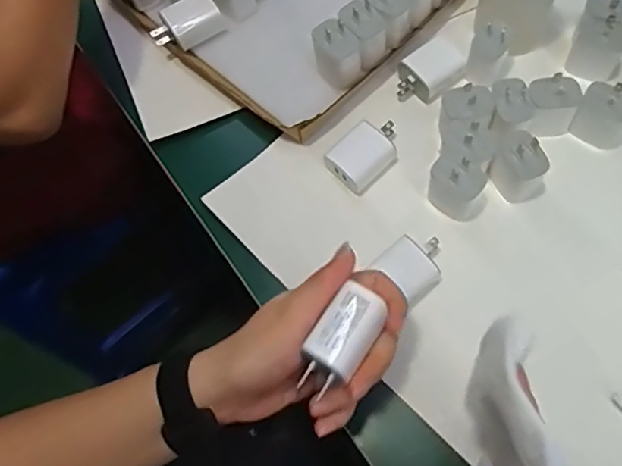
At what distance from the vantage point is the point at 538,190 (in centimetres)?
44.8

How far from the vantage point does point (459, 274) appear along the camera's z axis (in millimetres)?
479

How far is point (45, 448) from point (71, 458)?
0.02 m

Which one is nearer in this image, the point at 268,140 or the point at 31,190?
the point at 268,140

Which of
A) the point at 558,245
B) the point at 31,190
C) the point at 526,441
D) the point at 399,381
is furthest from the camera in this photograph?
the point at 31,190

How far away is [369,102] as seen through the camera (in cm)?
50.1

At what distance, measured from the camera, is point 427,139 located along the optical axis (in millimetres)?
481

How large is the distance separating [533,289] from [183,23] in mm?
381

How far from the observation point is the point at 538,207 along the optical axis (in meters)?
0.47

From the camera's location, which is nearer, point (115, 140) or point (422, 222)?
point (422, 222)

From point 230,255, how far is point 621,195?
32.6 cm

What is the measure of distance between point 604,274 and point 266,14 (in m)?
0.38

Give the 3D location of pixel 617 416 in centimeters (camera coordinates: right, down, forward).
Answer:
(21.4, 12.6, 39.8)

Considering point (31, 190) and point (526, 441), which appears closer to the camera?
point (526, 441)

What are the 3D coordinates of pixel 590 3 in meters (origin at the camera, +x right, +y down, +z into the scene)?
(0.246, -0.201, 0.458)

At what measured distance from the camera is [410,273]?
425 mm

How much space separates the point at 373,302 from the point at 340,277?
2.4 centimetres

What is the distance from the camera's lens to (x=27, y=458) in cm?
38.2

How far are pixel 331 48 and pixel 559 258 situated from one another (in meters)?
0.26

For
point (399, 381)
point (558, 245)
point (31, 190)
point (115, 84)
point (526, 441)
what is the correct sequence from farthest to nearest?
point (31, 190)
point (115, 84)
point (558, 245)
point (399, 381)
point (526, 441)

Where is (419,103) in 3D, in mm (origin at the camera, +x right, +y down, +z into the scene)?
(98, -117, 493)

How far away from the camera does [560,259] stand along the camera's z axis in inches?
18.02

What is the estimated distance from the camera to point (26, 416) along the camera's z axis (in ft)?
1.32
